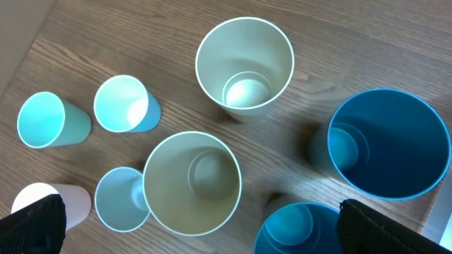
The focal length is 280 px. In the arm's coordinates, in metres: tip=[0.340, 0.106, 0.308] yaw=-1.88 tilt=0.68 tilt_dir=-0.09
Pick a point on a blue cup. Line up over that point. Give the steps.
Blue cup: pixel (381, 144)
Where the gripper would land: (240, 179)
Error right in the picture ≈ 0.158 m
Error up in the picture ≈ 0.042 m
Picture right, in the arm's axes = (cos(yaw), sin(yaw)) = (cos(-1.88), sin(-1.88)) = (-0.304, -0.953)
Picture up, in the arm's axes = (-sin(yaw), cos(yaw)) = (0.953, -0.304)
Move = error right × picture right + error up × picture up = 0.158 × (-0.304, -0.953) + 0.042 × (0.953, -0.304) = (-0.008, -0.163) m
Goal = tip + move = (0.340, 0.106) + (-0.008, -0.163) = (0.332, -0.057) m
Distance to move = √((-0.008)² + (-0.163)²) = 0.163 m
Already lined up (within 0.02 m)? 0.163 ≥ 0.02, so no
